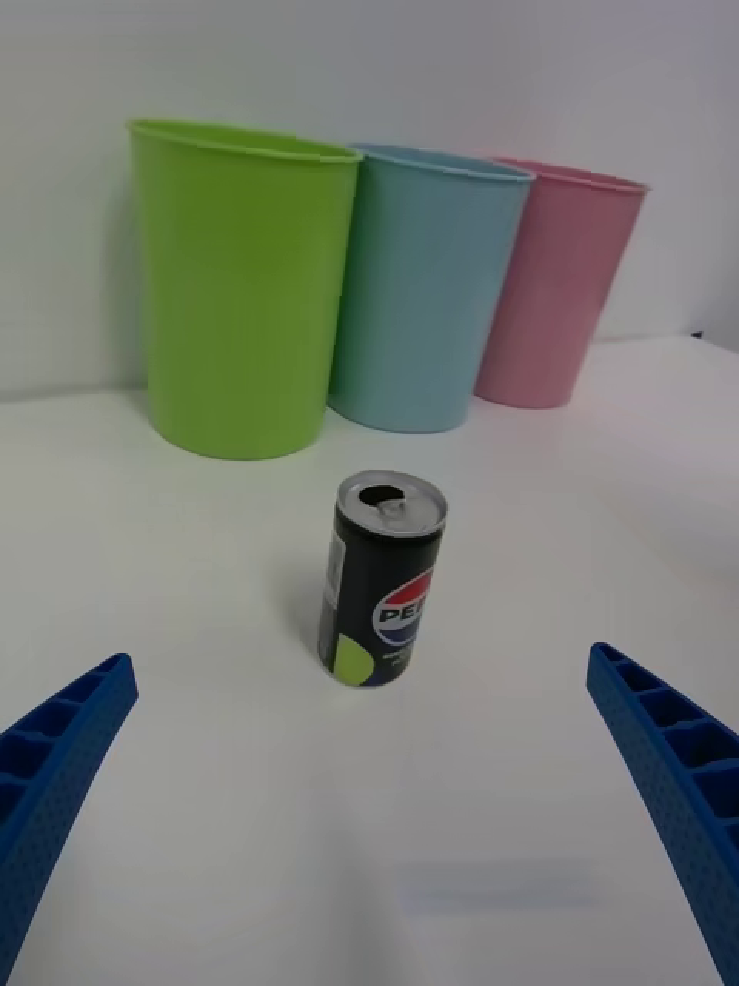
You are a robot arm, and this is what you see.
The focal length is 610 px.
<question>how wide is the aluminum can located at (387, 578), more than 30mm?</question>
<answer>yes</answer>
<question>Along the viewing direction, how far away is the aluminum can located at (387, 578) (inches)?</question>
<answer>Roughly 10.7in from the viewpoint.</answer>
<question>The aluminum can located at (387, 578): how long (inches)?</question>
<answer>around 4.4in</answer>
